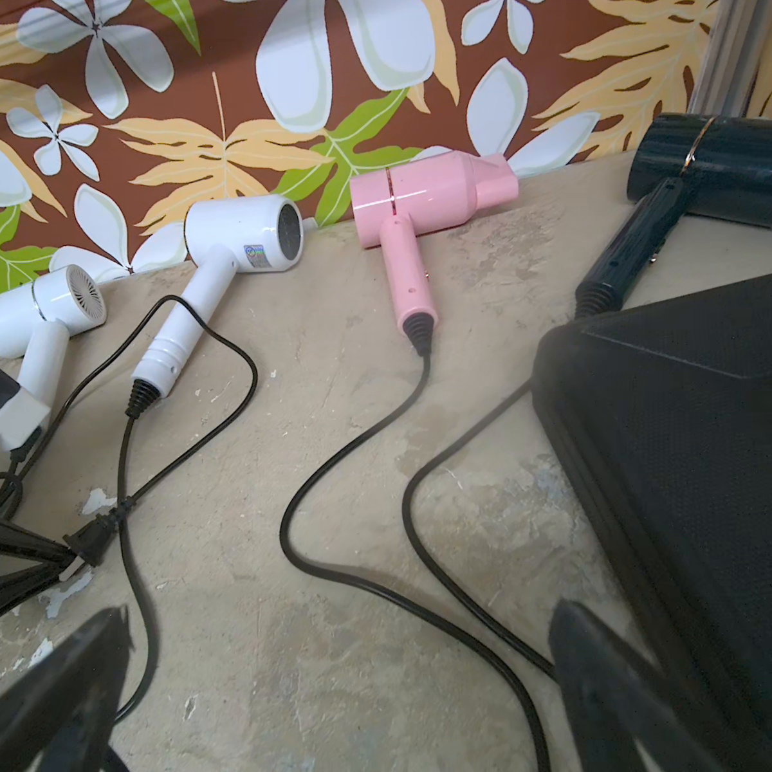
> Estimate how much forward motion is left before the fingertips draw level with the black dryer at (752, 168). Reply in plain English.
Close to 0.29 metres.
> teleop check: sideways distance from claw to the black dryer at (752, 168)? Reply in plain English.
Around 0.30 metres right.
